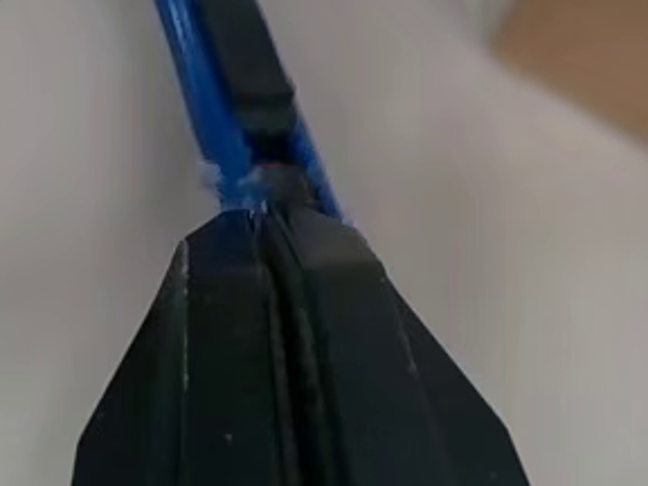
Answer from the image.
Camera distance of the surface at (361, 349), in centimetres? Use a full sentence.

In this image, the depth of the surface at (361, 349) is roughly 6.9 centimetres.

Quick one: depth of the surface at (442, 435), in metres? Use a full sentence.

The surface at (442, 435) appears at a camera distance of 0.066 metres.

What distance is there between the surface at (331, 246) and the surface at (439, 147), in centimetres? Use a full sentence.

The distance of the surface at (331, 246) from the surface at (439, 147) is about 6.0 centimetres.

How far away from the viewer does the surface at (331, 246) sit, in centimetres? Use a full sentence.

From the viewpoint of this photo, the surface at (331, 246) is 8.1 centimetres away.

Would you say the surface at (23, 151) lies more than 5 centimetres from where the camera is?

Yes.

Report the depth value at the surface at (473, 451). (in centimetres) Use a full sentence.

From where the picture was taken, the surface at (473, 451) is about 6.6 centimetres away.

